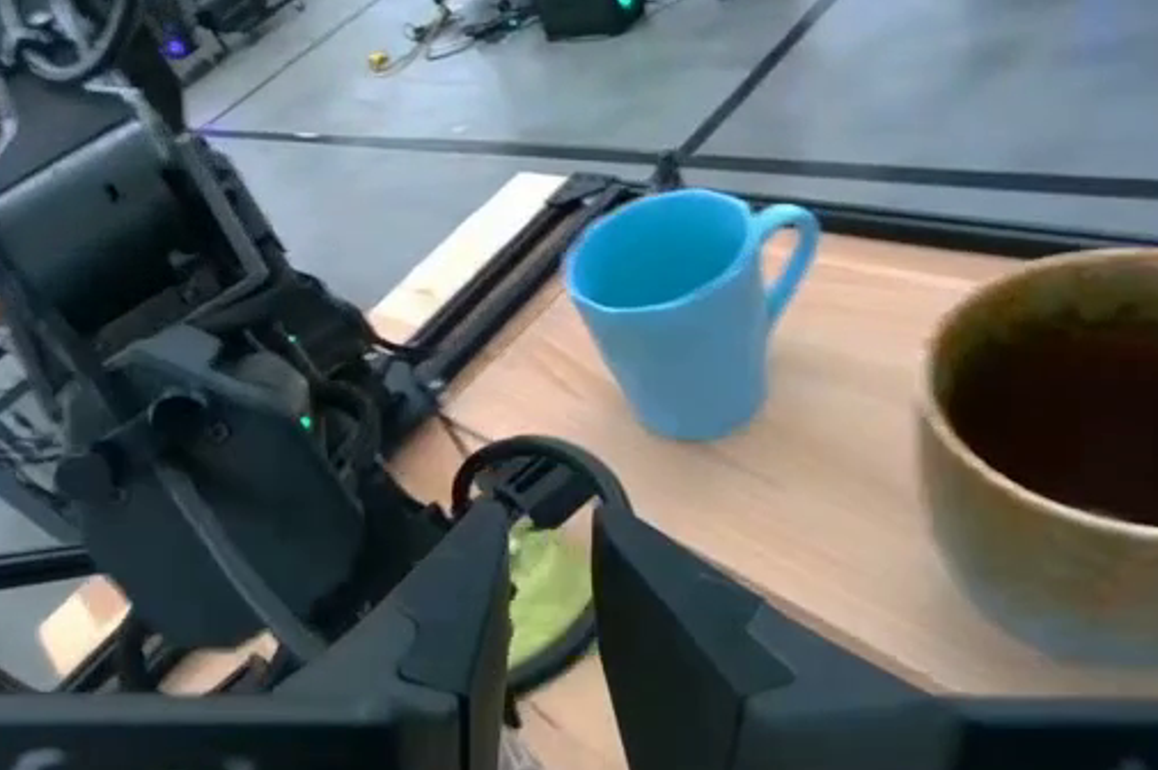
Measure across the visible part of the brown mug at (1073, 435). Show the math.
Actual size: about 12.1 cm
Opposite edges: (1073, 255), (1073, 656)
Size in the image = 656 - 255 = 401 px
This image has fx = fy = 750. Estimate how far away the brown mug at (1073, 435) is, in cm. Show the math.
Depth = focal length * actual size / size in the image = 750 * 12.1 / 401 = 22.6 cm
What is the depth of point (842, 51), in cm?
273.2
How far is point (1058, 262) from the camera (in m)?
0.225
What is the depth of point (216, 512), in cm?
17.7
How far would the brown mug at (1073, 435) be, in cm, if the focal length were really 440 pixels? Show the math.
Depth = focal length * actual size / size in the image = 440 * 12.1 / 401 = 13.3 cm
